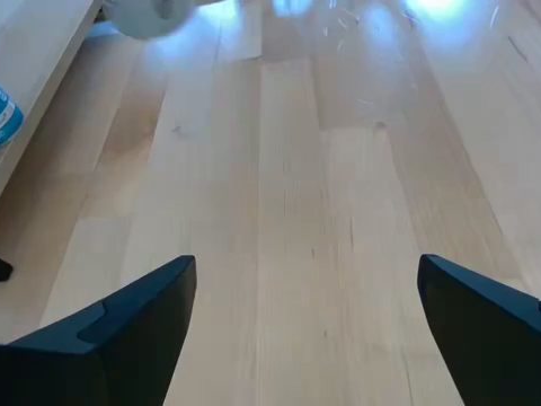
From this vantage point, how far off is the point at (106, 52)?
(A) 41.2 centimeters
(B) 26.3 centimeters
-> A
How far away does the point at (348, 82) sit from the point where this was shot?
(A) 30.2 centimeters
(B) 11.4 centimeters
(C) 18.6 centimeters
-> A
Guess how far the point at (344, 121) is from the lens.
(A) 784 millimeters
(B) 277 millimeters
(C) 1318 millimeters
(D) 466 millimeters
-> B
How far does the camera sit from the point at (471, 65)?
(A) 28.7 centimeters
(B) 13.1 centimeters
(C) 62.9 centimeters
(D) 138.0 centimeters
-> A
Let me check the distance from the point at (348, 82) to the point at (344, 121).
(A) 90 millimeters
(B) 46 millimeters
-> B
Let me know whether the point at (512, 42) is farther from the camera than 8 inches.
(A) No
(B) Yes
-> B
